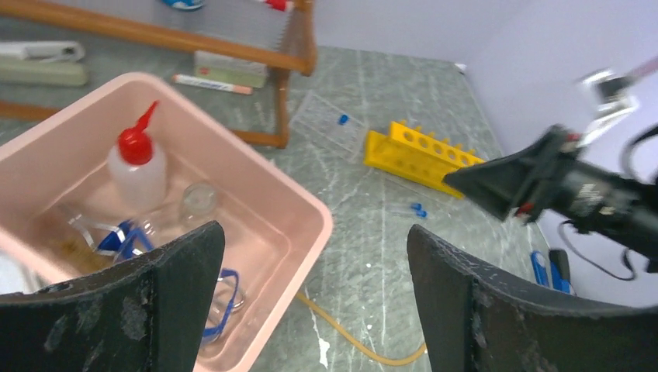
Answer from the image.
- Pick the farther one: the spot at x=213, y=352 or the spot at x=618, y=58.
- Comparing the spot at x=213, y=352 with the spot at x=618, y=58, the object at greater depth is the spot at x=618, y=58.
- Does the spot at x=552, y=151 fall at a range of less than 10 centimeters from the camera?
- no
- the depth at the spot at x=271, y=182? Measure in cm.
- The spot at x=271, y=182 lies at roughly 39.8 centimeters from the camera.
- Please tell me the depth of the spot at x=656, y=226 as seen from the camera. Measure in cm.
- Judging by eye, the spot at x=656, y=226 is 27.7 centimeters from the camera.
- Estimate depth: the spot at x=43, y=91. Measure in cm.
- The z-distance from the camera to the spot at x=43, y=91 is 45.1 centimeters.
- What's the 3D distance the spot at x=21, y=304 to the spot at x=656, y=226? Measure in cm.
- The distance from the spot at x=21, y=304 to the spot at x=656, y=226 is 39.3 centimeters.
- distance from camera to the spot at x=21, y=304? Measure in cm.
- From the lens, the spot at x=21, y=304 is about 5.2 centimeters away.
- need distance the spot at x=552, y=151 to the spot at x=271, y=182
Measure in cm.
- As the crow flies, the spot at x=552, y=151 to the spot at x=271, y=182 is 28.8 centimeters.
